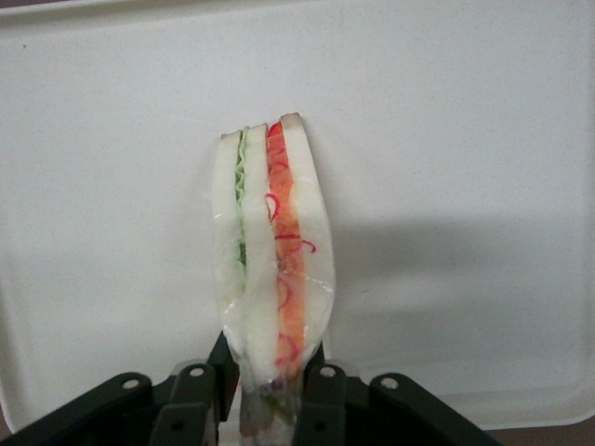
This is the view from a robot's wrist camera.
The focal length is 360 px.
Input: Is the spot at pixel (166, 311) more than 0.09 m from where the picture was taken? (yes/no)
Output: Yes
Input: The spot at pixel (420, 227) is how far from the spot at pixel (291, 380), in m?
Output: 0.127
Input: What's the camera depth reading for the spot at pixel (291, 380), in m?
Output: 0.120
Input: What depth would a depth sensor at the camera report for the spot at pixel (420, 227), in m?
Output: 0.210
